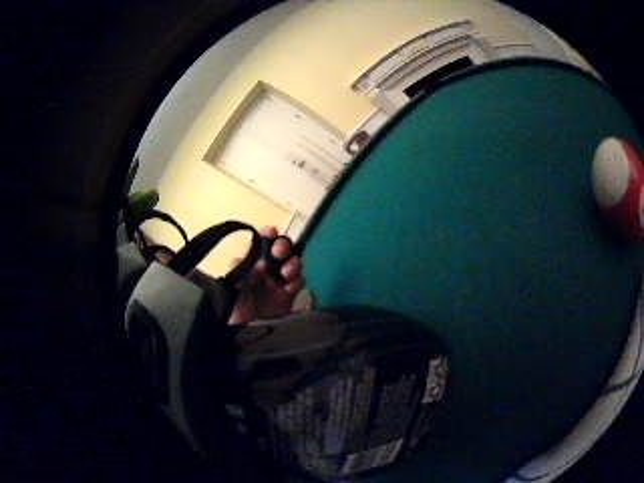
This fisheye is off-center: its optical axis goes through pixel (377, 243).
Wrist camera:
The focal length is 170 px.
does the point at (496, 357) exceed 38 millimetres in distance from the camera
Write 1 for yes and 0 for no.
1
